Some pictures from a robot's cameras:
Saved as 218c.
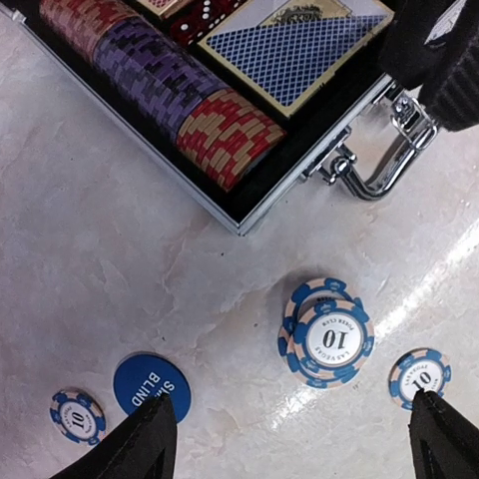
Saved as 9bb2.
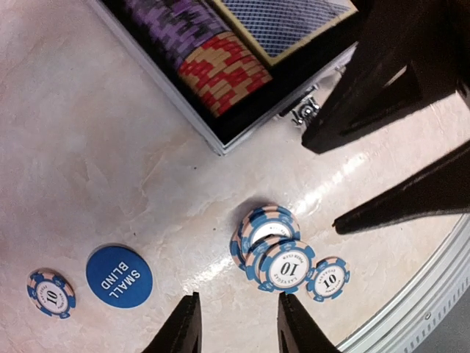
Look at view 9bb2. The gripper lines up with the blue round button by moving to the left.
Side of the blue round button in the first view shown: left.
